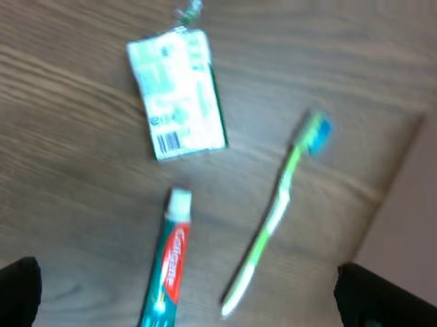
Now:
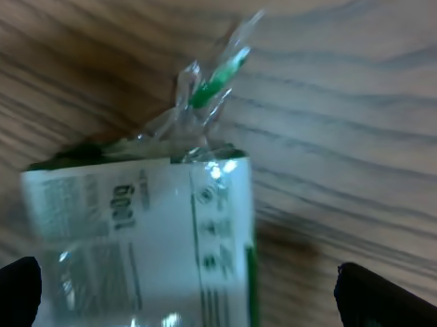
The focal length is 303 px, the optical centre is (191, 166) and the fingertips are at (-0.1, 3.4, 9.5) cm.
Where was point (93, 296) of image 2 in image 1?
[157, 83]
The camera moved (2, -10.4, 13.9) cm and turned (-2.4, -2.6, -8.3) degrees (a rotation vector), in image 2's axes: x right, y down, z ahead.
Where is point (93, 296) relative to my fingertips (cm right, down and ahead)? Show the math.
Match in image 1: (157, 83)
Lens distortion: small
With the camera's turn undone = (157, 83) rotated by (2.4, 2.6, 8.3) degrees = (184, 66)
Disparity in y = 66 − 296 = -230 px
Pixels from centre = 66 − 166 = -100 px
Depth = (focal length × move down − pixels from centre × move ahead) ÷ disparity = (303 × (-10.4) − (-100) × 13.9) ÷ (-230) = (-3151.2 − (-1390)) ÷ (-230) = -1761.2 ÷ (-230) = 7.7 cm
Right of the camera = (x − centre x) × depth ÷ focal length = (93 − 191) × 7.7 ÷ 303 = -2.5 cm
Down from the camera = (y − centre y) × depth ÷ focal length = (296 − 166) × 7.7 ÷ 303 = 3.3 cm
Offset = (right, down, depth) − fingertips = (-2.5, 3.3, 7.7) − (-0.1, 3.4, 9.5) = (-2.4, -0.1, -1.8) cm
Between the fingers? maybe
